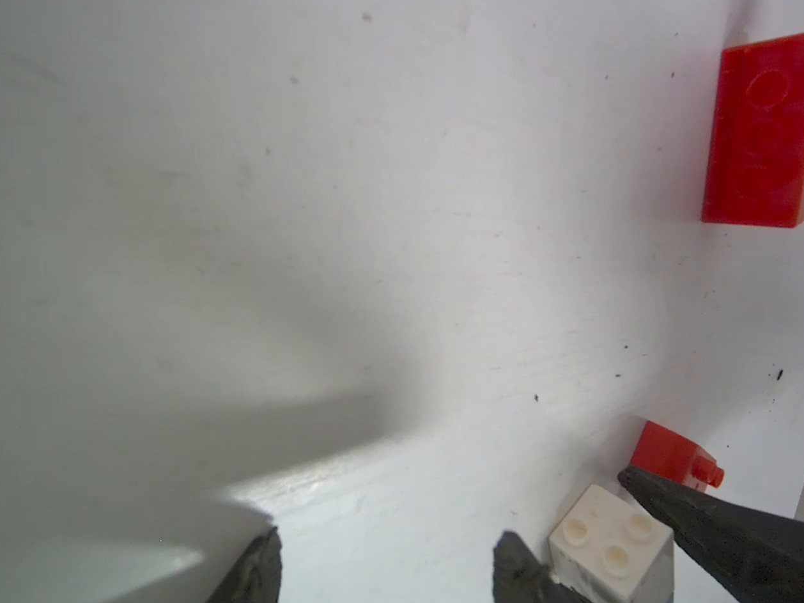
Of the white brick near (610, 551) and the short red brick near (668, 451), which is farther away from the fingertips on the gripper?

the short red brick

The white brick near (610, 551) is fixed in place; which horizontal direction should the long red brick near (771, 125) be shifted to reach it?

left

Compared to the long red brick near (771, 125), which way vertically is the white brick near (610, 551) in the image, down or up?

down

